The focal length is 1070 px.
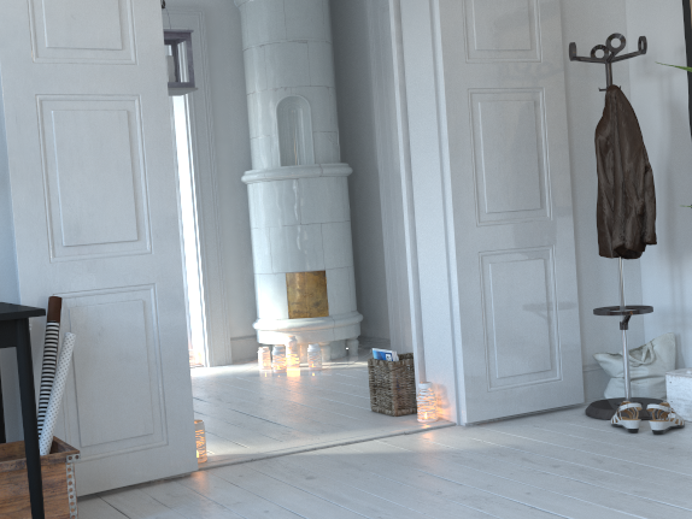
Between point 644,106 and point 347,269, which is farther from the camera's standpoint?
point 347,269

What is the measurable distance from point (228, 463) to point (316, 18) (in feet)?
12.7

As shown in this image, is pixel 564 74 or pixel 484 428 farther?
pixel 564 74

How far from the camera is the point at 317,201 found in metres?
7.21

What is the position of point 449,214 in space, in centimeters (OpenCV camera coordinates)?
(45, -19, 474)

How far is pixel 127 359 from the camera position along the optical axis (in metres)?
3.96

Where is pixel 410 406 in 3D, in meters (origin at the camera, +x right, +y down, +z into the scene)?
(0.31, 0.71, 5.19)

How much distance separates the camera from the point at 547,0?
498 centimetres

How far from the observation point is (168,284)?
4.07 meters

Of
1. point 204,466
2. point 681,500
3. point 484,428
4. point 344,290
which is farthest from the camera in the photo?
point 344,290

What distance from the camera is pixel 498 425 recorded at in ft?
15.7

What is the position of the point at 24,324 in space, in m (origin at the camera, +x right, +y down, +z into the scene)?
(-0.97, 0.20, 3.16)

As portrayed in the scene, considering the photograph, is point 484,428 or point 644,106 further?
point 644,106

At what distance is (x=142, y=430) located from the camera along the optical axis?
399 cm

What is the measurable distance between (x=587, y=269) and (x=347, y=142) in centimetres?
308

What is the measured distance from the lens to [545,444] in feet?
14.2

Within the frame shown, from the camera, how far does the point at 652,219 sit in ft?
15.4

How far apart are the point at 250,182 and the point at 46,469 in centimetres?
420

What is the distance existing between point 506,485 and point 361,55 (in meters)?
4.54

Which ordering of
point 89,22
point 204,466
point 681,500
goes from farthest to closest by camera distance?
point 204,466
point 89,22
point 681,500

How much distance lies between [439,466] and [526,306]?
1122mm

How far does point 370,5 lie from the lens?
737 cm

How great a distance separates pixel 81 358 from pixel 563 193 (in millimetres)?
2384
